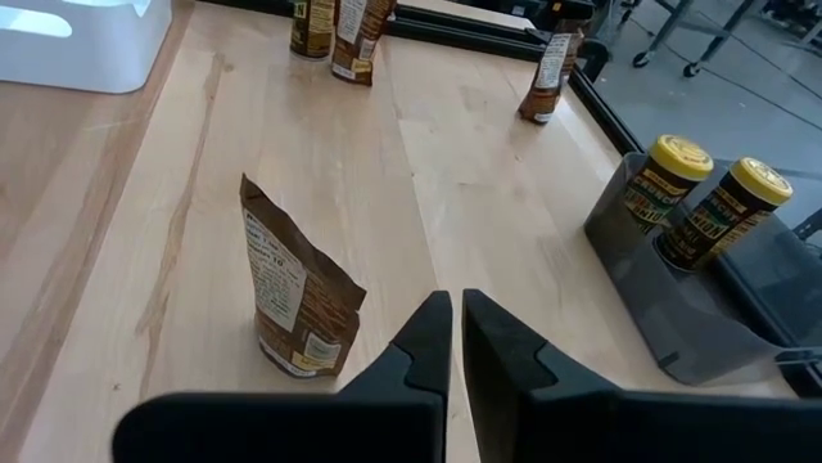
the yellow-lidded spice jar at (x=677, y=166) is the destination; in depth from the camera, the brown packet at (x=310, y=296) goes farther
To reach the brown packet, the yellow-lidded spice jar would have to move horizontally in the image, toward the left.
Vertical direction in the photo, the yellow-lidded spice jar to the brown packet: down.
